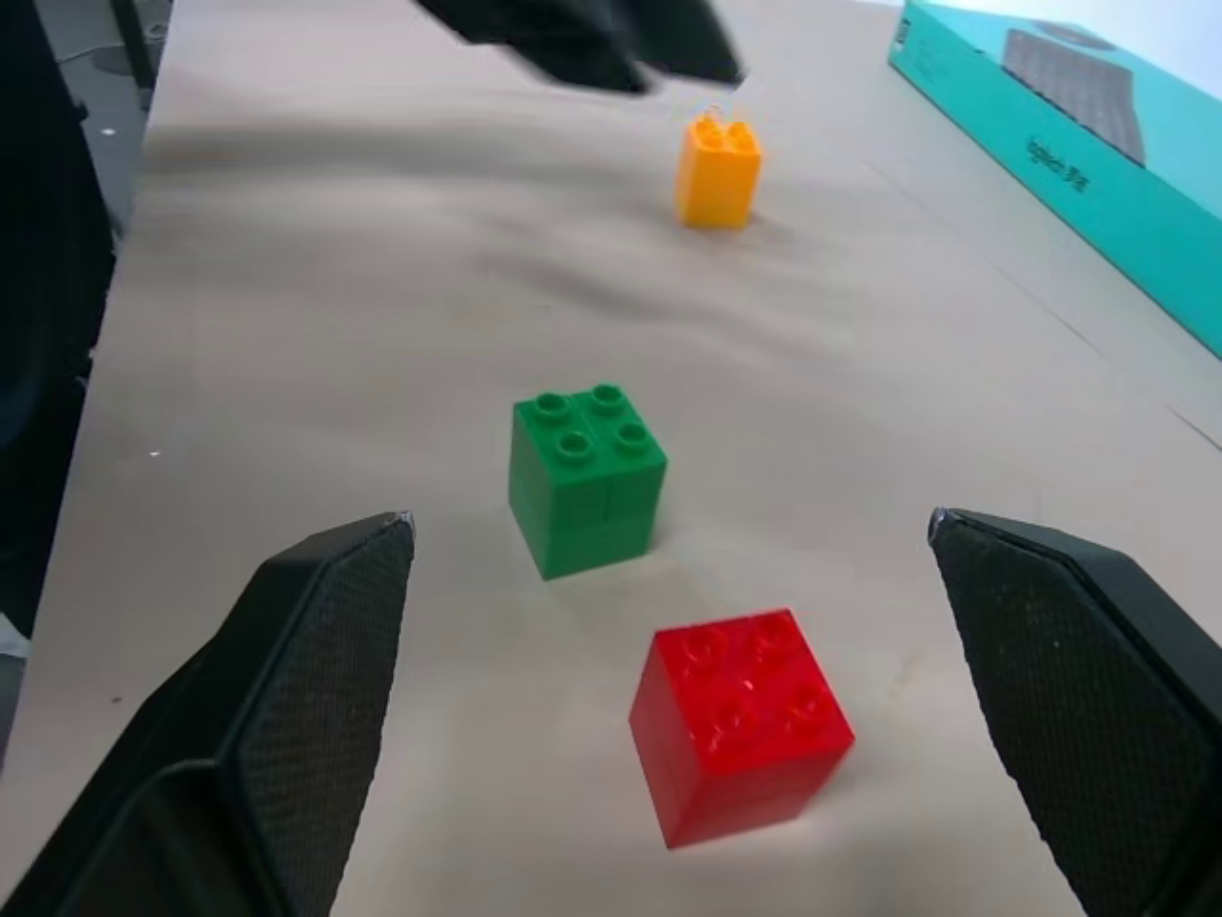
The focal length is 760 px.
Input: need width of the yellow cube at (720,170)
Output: 3.7 centimetres
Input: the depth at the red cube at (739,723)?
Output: 13.4 centimetres
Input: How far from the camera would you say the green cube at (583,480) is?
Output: 17.7 centimetres
